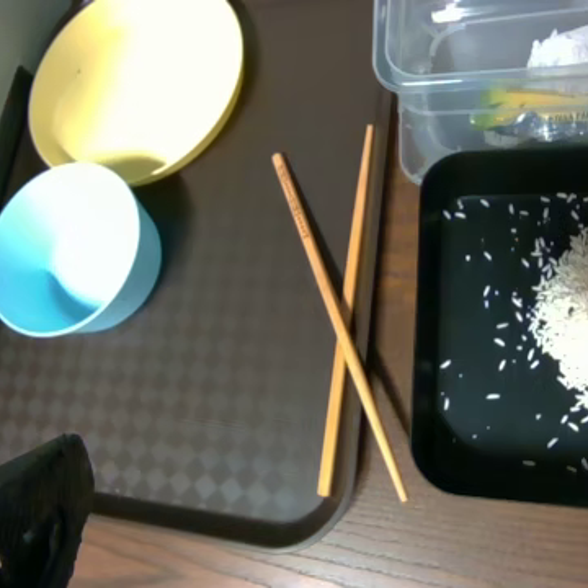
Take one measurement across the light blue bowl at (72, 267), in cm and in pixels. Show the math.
Actual span ≈ 11.6 cm
Edge pixels: (21, 189), (114, 325)
Span in the image = √((114 − 21)² + (325 − 189)²) = 165 px
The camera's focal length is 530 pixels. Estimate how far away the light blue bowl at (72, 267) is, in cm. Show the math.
Depth = focal length × actual span / span in the image = 530 × 11.6 / 165 = 37.3 cm
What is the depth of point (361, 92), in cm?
37.2
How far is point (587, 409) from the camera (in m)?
0.288
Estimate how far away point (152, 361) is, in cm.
35.9
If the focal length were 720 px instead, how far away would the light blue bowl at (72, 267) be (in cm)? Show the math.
Depth = focal length × actual span / span in the image = 720 × 11.6 / 165 = 50.6 cm
